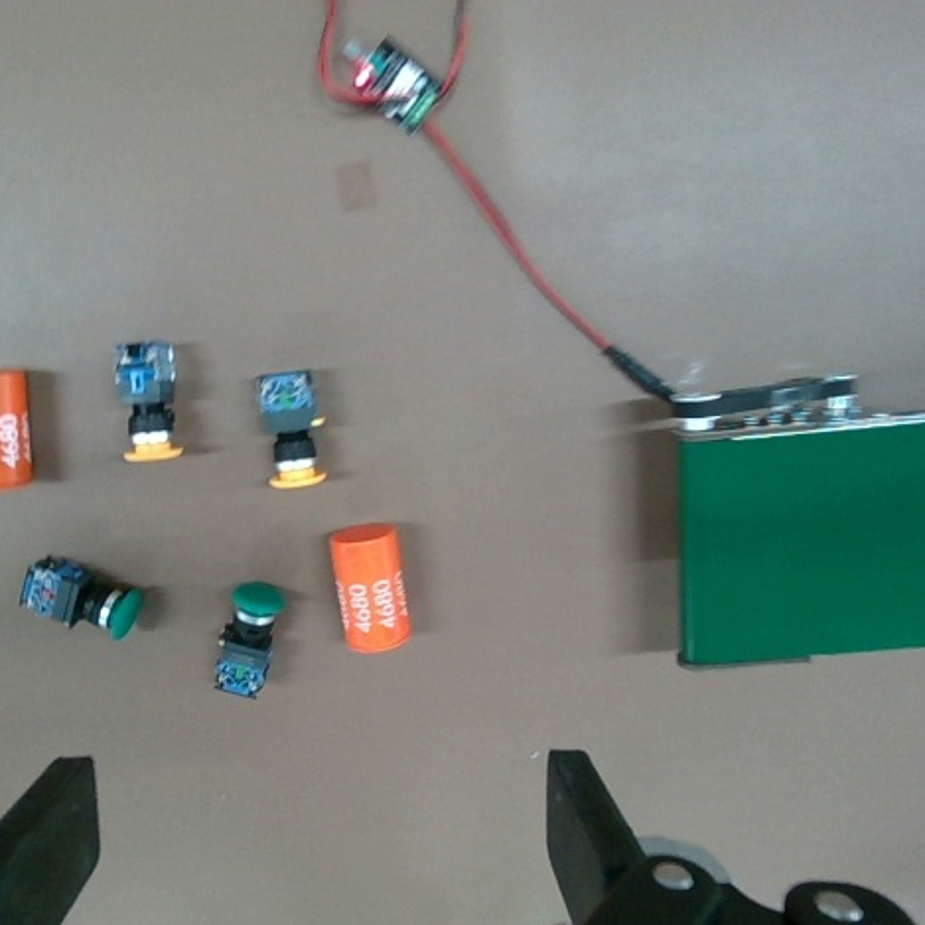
1. How wide should I open the fingers to get around the orange cylinder at <375, 626>?
[A] 14.8 centimeters
[B] 4.5 centimeters
[C] 8.1 centimeters
[D] 2.5 centimeters
[B] 4.5 centimeters
2. How far from the camera would you say the orange cylinder at <375, 626> is?
[A] 74.5 centimeters
[B] 52.6 centimeters
[C] 37.1 centimeters
[B] 52.6 centimeters
3. Could you tell me how long the orange cylinder at <375, 626> is in the real world?
[A] 8.7 centimeters
[B] 15.4 centimeters
[C] 27.0 centimeters
[D] 47.5 centimeters
[A] 8.7 centimeters
